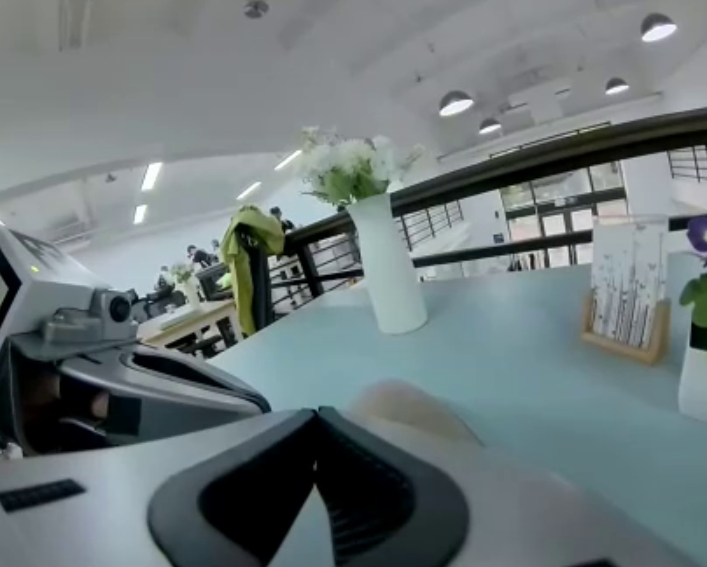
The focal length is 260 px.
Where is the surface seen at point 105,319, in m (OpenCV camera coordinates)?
(-0.153, 0.023, 0.123)

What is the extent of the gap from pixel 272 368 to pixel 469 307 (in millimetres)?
384

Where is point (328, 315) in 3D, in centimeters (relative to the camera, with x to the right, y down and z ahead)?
(-6.5, 8.4, 67.6)

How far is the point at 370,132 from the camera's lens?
3995 millimetres

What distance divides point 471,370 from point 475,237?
21.443 ft

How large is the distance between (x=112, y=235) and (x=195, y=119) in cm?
325.0

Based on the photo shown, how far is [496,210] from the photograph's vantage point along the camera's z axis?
6.02 metres

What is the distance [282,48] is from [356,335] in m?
3.95

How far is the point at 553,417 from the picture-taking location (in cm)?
19.8

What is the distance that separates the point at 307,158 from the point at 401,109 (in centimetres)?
511.9

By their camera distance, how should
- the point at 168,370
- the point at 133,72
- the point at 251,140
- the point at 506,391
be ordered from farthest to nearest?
the point at 251,140, the point at 133,72, the point at 506,391, the point at 168,370

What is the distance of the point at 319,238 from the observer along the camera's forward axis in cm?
106.4

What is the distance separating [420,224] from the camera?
540.4 cm

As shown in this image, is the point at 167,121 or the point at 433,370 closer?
the point at 433,370

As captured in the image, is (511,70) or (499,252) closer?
(499,252)

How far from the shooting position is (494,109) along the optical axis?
4.45m

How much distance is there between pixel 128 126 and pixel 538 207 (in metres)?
7.19

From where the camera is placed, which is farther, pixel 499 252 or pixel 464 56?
pixel 464 56

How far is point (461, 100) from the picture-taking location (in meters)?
3.11

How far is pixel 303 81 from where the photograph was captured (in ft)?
9.86

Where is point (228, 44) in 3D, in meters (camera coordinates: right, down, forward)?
(-1.344, -2.750, 2.188)

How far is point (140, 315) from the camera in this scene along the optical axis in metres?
2.43

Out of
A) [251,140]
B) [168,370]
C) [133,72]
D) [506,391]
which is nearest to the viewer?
[168,370]
